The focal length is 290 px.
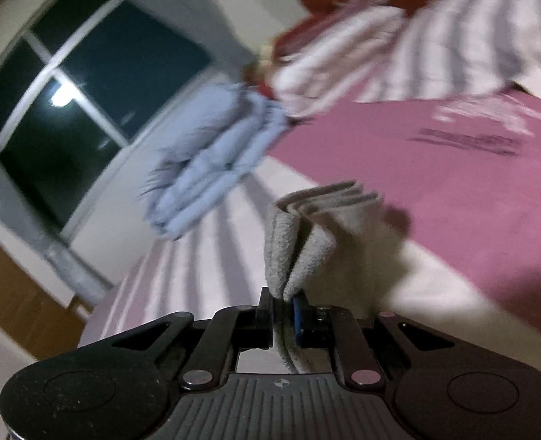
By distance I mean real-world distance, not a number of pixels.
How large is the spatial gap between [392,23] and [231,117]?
1.953 feet

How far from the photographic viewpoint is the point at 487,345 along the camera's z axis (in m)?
0.124

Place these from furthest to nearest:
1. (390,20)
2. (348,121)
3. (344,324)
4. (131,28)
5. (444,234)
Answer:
(131,28) > (390,20) > (348,121) > (444,234) > (344,324)

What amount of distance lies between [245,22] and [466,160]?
5.766ft

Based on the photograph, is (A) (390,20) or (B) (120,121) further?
(B) (120,121)

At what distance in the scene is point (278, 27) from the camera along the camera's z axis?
1.531 m

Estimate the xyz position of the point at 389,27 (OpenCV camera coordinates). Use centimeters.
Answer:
(36.3, -60.7, 68.6)

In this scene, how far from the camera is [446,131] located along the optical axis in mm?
296

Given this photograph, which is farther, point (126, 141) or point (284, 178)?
point (126, 141)

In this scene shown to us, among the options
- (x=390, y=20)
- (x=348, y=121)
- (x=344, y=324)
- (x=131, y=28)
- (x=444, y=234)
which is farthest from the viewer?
(x=131, y=28)

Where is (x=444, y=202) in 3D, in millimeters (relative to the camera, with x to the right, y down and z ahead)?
(161, -17, 229)

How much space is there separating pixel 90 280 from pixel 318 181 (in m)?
1.772

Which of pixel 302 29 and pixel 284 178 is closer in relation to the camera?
pixel 284 178

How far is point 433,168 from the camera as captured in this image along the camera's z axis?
271mm

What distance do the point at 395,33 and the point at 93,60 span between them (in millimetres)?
1756

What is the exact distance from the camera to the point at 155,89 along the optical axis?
1.551 m

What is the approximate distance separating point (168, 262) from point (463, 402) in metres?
0.801

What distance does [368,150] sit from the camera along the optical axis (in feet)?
1.315

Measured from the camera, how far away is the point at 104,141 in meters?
1.561

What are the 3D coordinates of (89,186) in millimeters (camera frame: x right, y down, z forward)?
(-1200, -227, 1604)

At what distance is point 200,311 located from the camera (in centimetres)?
41.8

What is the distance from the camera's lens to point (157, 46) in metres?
1.468

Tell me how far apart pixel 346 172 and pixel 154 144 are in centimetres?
151.3
